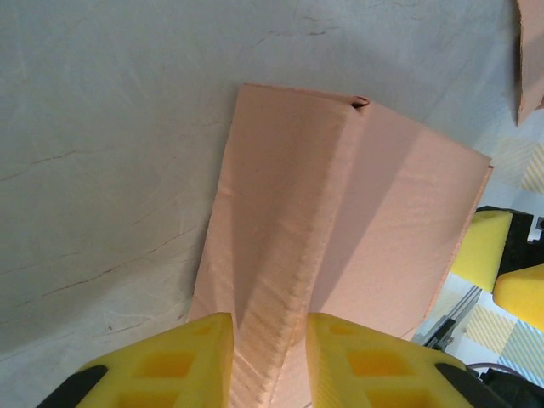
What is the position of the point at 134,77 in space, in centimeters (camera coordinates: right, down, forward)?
(-3.2, -3.1, 8.0)

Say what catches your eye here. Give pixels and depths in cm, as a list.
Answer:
- box (280, 255): 9.2 cm

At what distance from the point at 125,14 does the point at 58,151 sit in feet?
0.112

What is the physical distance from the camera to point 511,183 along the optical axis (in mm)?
503

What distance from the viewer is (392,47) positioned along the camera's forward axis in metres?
0.151

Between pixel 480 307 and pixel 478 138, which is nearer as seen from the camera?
pixel 478 138

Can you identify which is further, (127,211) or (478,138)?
(478,138)

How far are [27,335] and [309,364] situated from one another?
0.237 ft

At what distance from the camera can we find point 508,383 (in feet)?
1.367

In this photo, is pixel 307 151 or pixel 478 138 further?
pixel 478 138

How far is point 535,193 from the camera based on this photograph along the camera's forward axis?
24.07 inches

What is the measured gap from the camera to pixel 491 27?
227 mm

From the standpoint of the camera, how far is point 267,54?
10.4 centimetres

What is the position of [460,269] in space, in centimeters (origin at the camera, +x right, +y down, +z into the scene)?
(13.1, 4.4, 22.5)

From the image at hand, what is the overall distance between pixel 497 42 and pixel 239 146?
0.829 feet

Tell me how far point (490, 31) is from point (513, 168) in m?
0.323

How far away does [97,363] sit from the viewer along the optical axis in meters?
0.064

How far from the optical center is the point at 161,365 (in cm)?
7.1
